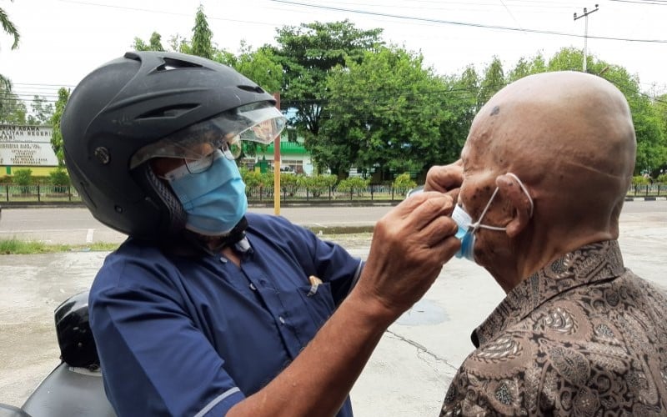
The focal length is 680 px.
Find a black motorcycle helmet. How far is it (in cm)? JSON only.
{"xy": [154, 128], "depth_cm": 93.4}
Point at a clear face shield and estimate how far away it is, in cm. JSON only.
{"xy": [216, 136], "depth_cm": 97.0}
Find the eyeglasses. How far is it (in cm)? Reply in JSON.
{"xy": [193, 163], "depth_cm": 98.9}
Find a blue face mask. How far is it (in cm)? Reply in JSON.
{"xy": [474, 227], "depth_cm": 83.5}
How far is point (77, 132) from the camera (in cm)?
97.7
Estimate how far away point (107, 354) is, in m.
0.830
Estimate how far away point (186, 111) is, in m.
0.938
